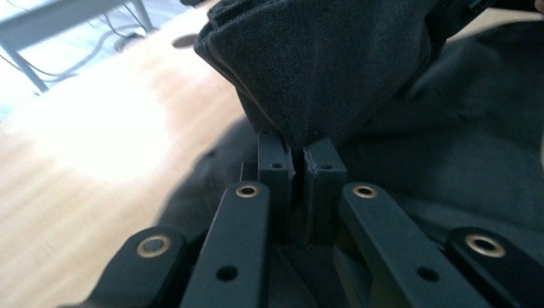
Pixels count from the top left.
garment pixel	(321, 71)
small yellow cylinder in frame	No.
